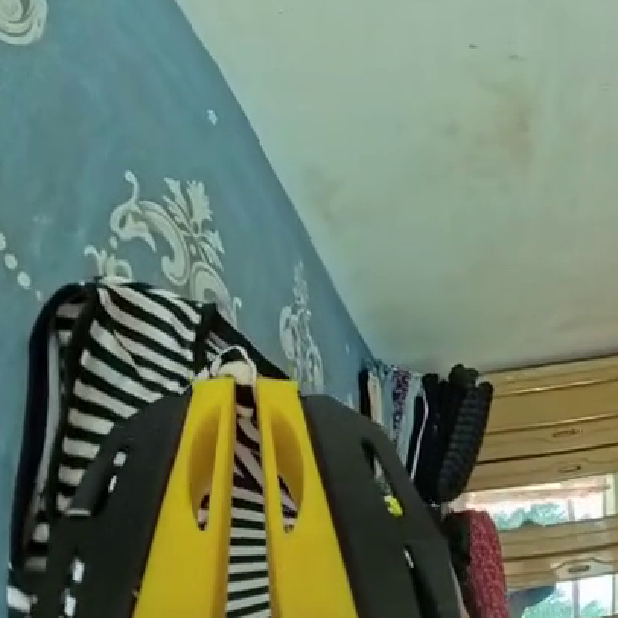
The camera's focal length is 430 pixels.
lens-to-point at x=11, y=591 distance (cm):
17
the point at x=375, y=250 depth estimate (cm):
113
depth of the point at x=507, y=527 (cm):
143
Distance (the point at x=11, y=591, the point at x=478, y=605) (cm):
128
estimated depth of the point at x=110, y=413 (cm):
26
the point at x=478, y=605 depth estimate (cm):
100
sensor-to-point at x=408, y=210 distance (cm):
101
